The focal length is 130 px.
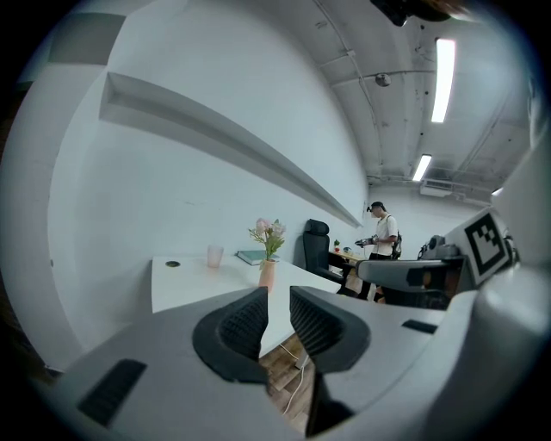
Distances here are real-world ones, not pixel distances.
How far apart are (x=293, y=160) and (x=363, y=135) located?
2.620 metres

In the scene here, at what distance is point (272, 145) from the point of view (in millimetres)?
757

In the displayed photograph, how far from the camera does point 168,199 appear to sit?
523 millimetres

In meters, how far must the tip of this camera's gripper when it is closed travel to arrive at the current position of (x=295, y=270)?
0.745

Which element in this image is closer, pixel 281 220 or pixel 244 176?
pixel 244 176

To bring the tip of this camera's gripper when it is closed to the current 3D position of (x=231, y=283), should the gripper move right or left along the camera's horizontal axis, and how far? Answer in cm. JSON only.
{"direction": "left", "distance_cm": 19.4}

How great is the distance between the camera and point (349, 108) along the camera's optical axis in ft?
5.628

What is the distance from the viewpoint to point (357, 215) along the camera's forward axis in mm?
2981

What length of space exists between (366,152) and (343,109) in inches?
57.62

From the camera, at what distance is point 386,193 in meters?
3.803

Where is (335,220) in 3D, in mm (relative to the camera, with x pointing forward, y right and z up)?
(2187, 1038, -11)

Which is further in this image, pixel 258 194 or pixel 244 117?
pixel 258 194

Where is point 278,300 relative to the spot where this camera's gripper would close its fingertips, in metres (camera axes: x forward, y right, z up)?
(0.332, -0.002, -0.247)

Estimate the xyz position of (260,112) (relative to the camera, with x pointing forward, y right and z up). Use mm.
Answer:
(654, -100, 659)

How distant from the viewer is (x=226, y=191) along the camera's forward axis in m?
0.750

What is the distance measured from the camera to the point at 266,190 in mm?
977

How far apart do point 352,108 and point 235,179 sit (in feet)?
8.263

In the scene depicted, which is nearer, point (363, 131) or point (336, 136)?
point (336, 136)

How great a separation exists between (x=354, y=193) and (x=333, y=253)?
1.604 metres

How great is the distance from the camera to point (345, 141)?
1852 millimetres

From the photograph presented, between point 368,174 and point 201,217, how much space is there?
489.8 centimetres

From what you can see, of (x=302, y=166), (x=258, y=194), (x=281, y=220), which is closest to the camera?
(x=258, y=194)

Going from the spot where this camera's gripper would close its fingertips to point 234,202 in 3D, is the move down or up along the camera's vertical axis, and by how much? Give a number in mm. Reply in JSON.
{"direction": "up", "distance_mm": 165}

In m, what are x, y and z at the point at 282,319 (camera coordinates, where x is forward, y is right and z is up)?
(0.340, 0.018, -0.302)

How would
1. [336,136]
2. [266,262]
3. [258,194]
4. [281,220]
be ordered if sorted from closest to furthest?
[266,262]
[258,194]
[281,220]
[336,136]

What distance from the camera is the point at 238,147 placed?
0.765m

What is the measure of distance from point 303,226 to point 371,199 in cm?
436.9
